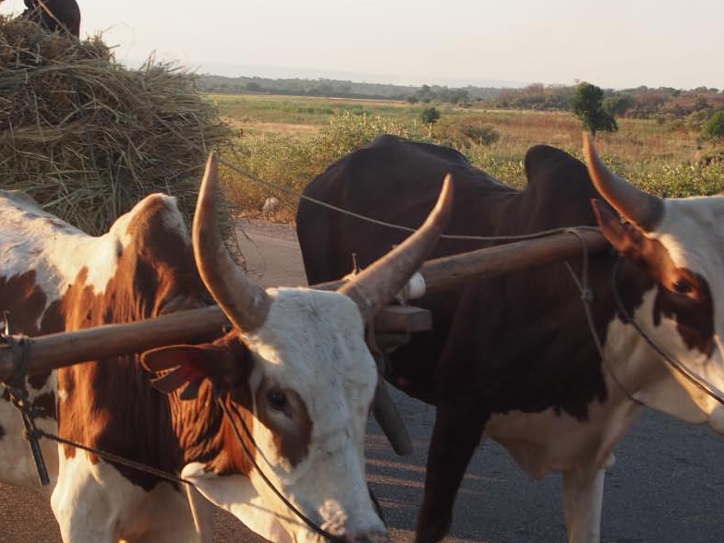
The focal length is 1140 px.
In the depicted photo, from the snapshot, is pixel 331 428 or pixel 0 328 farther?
pixel 0 328

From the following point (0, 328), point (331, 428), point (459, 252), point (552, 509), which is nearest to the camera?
point (331, 428)

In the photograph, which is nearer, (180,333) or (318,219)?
(180,333)

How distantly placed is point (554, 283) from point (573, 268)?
0.47 feet

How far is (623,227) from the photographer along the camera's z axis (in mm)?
3862

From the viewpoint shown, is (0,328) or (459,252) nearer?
(0,328)

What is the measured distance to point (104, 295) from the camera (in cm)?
345

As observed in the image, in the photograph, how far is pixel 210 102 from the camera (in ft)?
17.2

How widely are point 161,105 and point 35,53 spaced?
0.57 metres

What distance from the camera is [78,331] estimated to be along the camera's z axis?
294 centimetres

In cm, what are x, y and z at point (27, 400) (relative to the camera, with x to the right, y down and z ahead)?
(-101, 39, 341)

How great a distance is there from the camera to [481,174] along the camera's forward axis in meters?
5.50

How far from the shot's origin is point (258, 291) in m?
2.88

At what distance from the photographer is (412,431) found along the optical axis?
6.95 m

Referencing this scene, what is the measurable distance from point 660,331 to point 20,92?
278 cm

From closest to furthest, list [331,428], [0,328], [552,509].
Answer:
[331,428], [0,328], [552,509]

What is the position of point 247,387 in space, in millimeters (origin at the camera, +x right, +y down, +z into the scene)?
(-290, 294, 2881)

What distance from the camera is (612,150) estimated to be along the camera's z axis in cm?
2806

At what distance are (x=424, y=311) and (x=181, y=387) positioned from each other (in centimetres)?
74

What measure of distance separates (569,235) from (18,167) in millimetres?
2362

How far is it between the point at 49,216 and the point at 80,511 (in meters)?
1.40

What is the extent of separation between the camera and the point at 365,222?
5.52 metres

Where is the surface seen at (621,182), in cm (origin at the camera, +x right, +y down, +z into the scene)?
(89, -30, 389)
